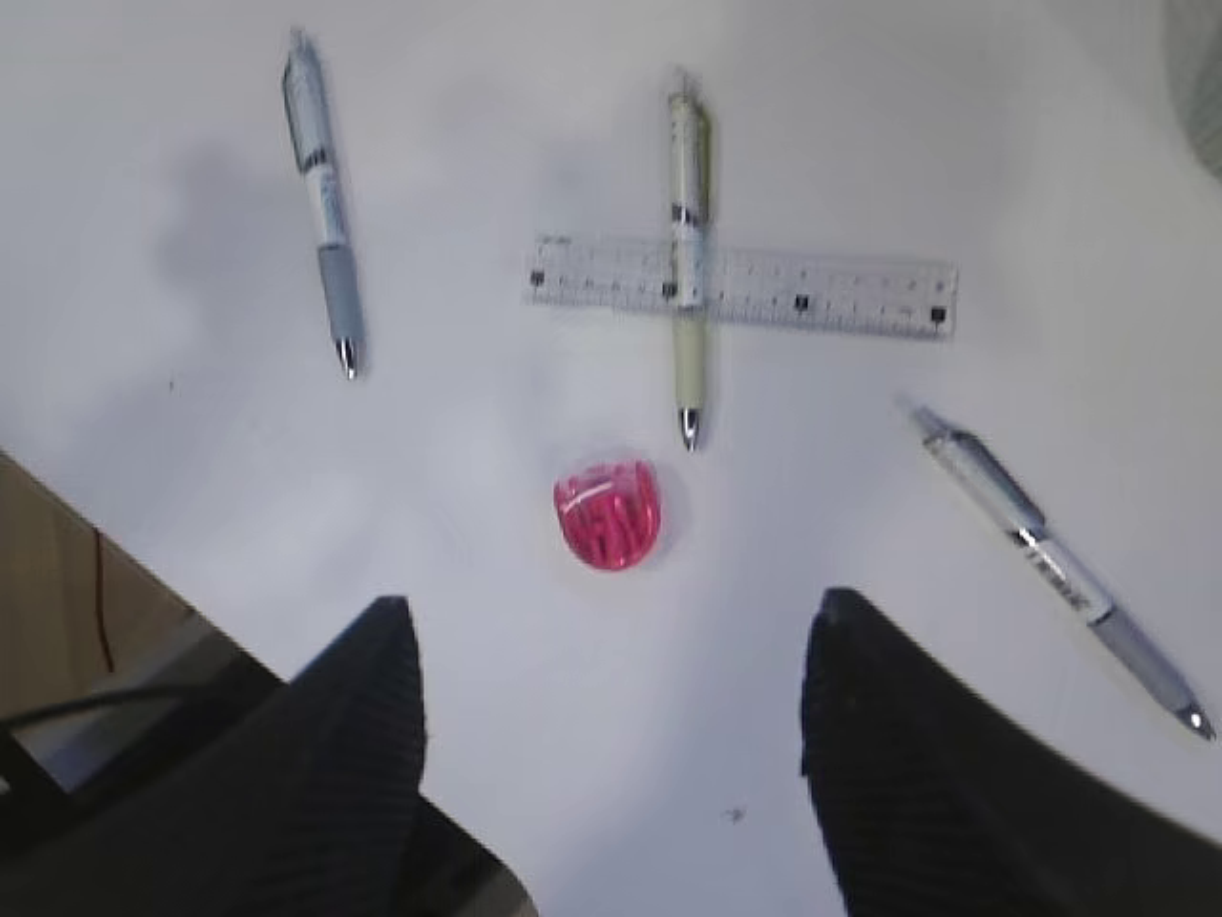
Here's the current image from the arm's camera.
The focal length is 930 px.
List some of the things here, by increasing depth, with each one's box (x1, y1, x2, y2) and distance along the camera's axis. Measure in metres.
1. pen: [911, 407, 1214, 739], 0.337 m
2. pink pencil sharpener: [554, 460, 661, 571], 0.347 m
3. clear plastic ruler: [525, 235, 957, 340], 0.350 m
4. pen: [668, 71, 706, 451], 0.358 m
5. pen: [283, 29, 363, 378], 0.386 m

